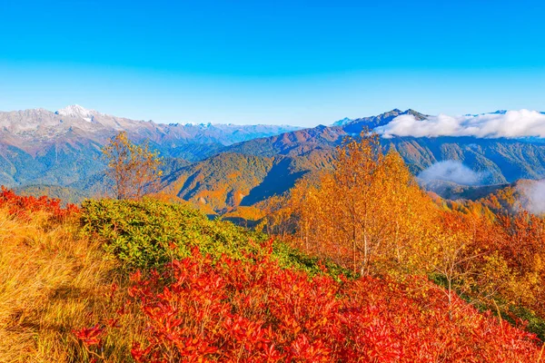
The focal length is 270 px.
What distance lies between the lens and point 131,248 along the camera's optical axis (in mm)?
8055

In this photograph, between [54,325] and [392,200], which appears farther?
[392,200]

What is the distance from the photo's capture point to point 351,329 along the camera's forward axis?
425 cm

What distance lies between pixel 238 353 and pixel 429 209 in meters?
44.7

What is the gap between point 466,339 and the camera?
22.3ft

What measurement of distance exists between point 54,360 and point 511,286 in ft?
71.5

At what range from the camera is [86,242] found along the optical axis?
845 cm

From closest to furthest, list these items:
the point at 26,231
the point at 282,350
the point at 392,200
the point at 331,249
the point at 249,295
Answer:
the point at 282,350
the point at 249,295
the point at 26,231
the point at 392,200
the point at 331,249

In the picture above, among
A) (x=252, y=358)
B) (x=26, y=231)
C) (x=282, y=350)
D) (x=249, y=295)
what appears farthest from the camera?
(x=26, y=231)

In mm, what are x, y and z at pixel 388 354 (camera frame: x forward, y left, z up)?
(3361, -1432, -2140)

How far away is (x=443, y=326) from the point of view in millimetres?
6820

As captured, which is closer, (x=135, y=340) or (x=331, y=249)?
(x=135, y=340)

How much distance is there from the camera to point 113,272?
7184 mm

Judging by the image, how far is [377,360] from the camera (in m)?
3.45

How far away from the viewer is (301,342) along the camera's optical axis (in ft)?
10.8

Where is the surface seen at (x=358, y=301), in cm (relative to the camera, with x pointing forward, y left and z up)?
(751, -237, -332)

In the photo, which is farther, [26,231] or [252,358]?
[26,231]

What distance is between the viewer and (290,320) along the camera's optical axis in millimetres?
4176

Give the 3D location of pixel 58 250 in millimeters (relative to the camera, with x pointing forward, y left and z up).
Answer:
(7527, 5925, -1925)

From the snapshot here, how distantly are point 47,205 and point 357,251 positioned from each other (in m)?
20.7

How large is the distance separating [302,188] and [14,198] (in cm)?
3309

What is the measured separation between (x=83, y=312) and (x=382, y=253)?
732 inches

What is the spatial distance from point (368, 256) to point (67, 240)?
17.4 m
